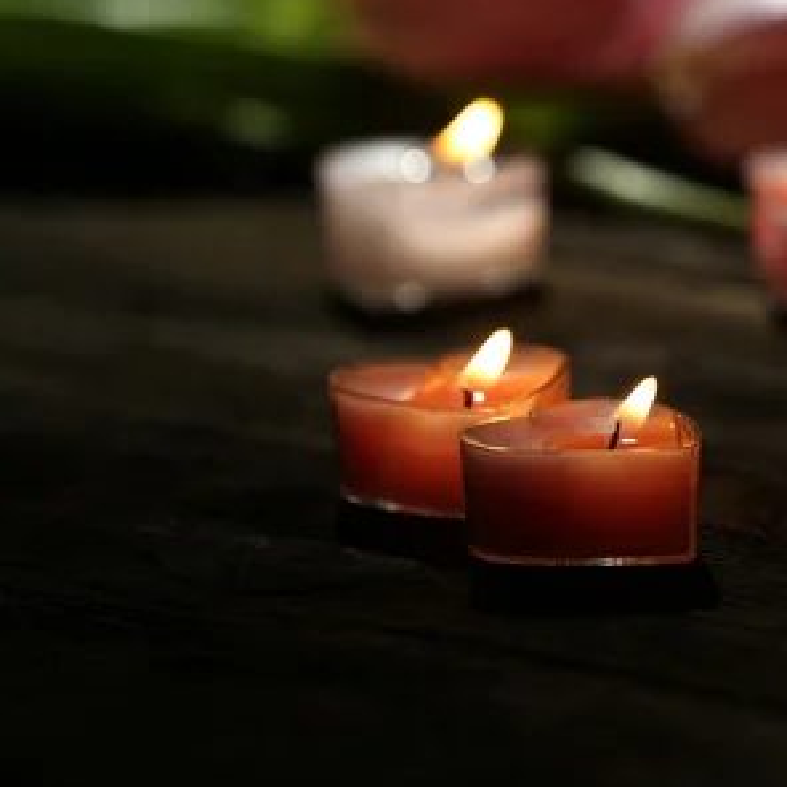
Input: What's the camera depth reading for the green stem at x=652, y=190?
Output: 731 millimeters.
Input: Is the pink wax candle at x=583, y=485 less than 400 millimeters away from where the picture was taken? Write 1 for yes and 0 for no.
Output: 0
Input: Pixel x=655, y=150 — depth?
Output: 763 millimeters.
Input: Quick one: depth of pixel x=724, y=120?
Output: 722 millimeters.
Input: depth from camera for pixel x=152, y=490
Output: 575 millimeters.
Input: Estimate how far from the lens pixel x=450, y=642 is.
Output: 518 millimeters.
